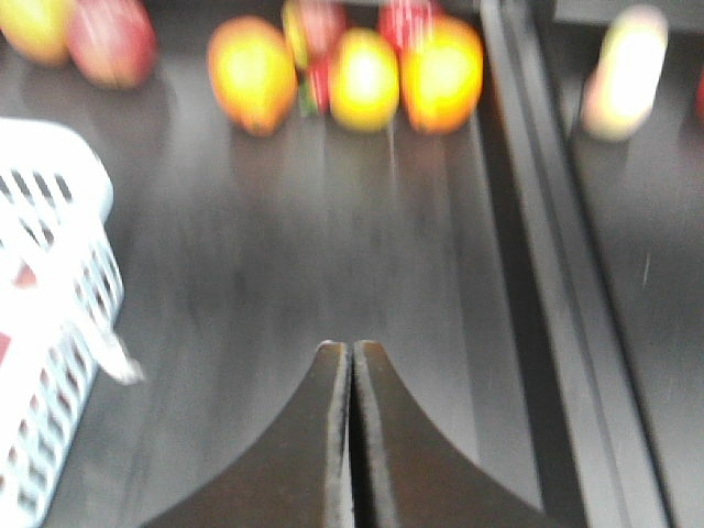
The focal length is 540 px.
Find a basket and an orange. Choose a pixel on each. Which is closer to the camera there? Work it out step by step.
Basket: pixel (57, 319), depth ≈ 33.4 cm
Orange: pixel (250, 61), depth ≈ 57.3 cm
Comparison: 33.4 < 57.3
Closer to the camera: basket
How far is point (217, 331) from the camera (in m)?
0.48
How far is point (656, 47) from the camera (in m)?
0.63
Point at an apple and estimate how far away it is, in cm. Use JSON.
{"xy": [111, 43], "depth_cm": 60.5}
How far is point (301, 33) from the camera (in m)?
0.64
